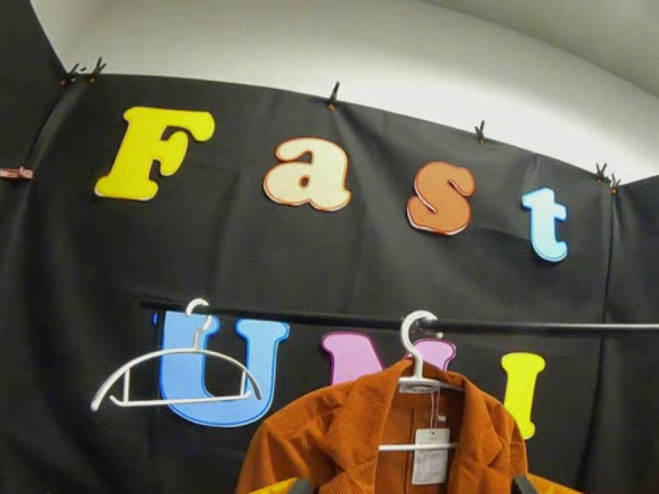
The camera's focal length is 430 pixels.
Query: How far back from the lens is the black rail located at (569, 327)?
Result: 407 mm
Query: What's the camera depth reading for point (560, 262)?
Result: 1095 mm
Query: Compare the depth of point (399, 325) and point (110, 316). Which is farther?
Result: Point (110, 316)
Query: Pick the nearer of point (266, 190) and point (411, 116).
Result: Point (266, 190)
